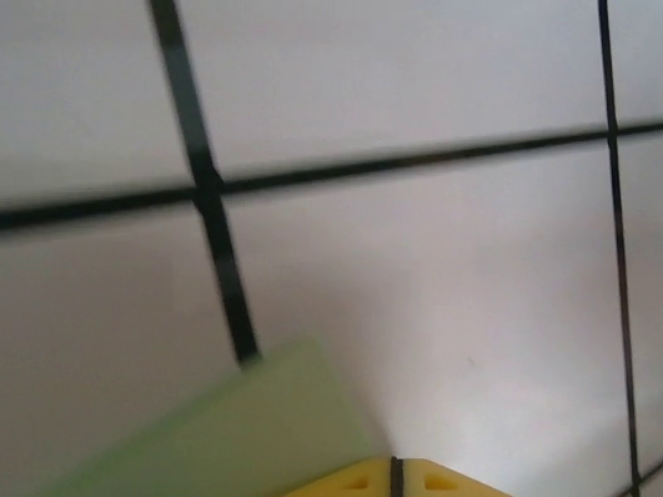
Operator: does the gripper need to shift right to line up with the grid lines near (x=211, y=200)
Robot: no
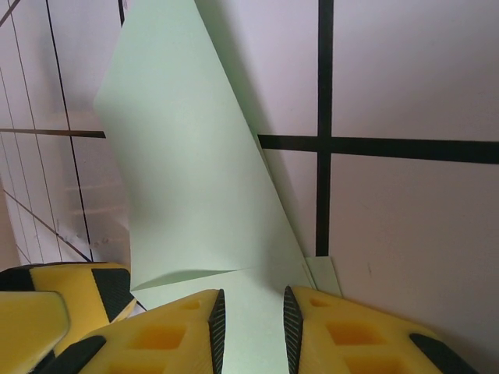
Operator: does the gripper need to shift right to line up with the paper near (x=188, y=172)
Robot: no
